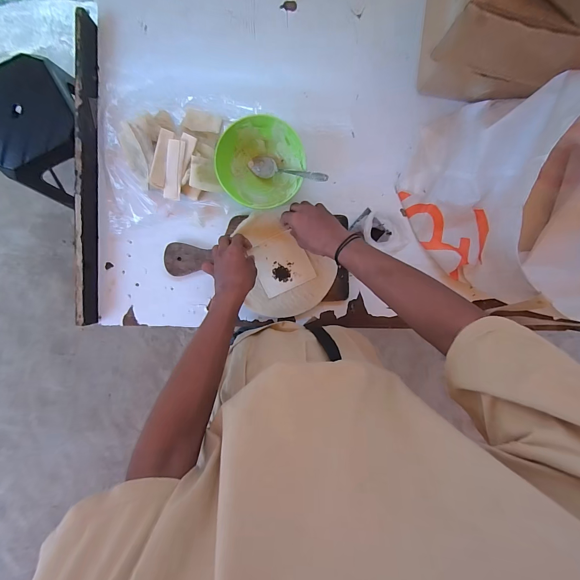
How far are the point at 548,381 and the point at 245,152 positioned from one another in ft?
1.751

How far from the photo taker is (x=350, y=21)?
0.567 m

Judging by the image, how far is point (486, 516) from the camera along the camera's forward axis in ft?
0.572

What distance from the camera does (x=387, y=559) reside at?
0.176 meters

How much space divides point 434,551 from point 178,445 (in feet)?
0.830

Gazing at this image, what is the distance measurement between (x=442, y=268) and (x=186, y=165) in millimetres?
517

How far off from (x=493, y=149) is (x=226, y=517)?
634mm

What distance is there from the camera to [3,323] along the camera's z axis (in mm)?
1254

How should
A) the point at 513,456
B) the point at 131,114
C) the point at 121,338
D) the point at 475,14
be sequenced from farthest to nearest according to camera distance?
1. the point at 121,338
2. the point at 131,114
3. the point at 475,14
4. the point at 513,456

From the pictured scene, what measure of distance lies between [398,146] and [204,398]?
21.85 inches

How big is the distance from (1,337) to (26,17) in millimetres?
1274

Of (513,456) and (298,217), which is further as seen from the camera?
(298,217)

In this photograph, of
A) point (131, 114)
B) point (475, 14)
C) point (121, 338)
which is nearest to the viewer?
point (475, 14)

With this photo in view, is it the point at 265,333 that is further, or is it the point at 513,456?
the point at 265,333

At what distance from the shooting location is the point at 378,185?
589 mm

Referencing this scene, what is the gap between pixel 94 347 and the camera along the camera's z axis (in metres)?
1.315

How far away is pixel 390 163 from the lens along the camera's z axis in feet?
1.919

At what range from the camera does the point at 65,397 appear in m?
1.353

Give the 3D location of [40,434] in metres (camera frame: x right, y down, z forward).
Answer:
(-1.132, 0.656, 1.370)

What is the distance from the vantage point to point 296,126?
576mm

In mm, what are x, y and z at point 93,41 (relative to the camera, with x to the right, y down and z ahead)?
(-348, -440, 535)

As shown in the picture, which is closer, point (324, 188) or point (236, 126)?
point (236, 126)

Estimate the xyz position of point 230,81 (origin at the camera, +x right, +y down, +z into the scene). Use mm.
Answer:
(-112, -390, 566)
